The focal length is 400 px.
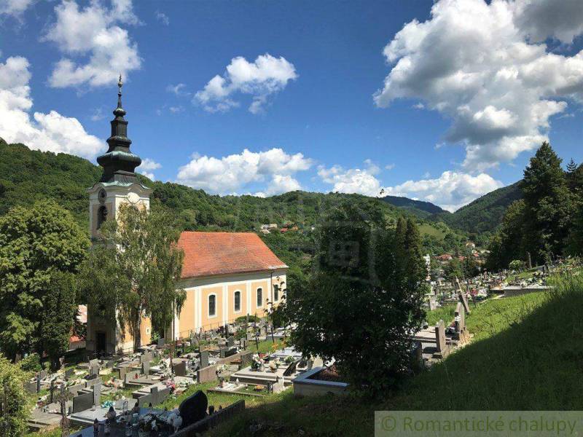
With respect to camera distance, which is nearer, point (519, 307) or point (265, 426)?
point (265, 426)

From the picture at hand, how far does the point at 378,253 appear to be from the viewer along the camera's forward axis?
8.56 m

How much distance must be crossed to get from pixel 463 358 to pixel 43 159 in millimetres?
68080

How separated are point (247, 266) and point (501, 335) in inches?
1105

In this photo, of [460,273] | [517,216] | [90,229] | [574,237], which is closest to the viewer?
[574,237]

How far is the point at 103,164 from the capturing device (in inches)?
1148

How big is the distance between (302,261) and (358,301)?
1523mm

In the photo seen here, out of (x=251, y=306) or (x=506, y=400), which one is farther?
(x=251, y=306)

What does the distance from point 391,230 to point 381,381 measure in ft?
10.5

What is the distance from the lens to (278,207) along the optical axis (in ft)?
190

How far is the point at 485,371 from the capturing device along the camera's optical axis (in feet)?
25.9

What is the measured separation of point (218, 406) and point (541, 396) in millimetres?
9596

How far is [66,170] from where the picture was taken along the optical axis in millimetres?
62000

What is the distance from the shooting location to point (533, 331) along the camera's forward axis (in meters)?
8.82

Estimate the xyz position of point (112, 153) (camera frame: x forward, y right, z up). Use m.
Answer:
(28.25, -12.51, 4.56)

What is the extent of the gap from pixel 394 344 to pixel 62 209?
2696 centimetres

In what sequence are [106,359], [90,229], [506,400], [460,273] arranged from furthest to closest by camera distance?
1. [460,273]
2. [90,229]
3. [106,359]
4. [506,400]

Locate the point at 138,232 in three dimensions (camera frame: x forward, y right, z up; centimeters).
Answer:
(2652, -1007, -93)

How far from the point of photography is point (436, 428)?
634 cm

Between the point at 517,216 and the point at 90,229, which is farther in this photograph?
the point at 517,216

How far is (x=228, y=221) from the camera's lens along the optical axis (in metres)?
64.3

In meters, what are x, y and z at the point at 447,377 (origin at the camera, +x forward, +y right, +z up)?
(8.38, 3.24, -3.30)

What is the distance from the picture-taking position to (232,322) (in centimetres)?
3375
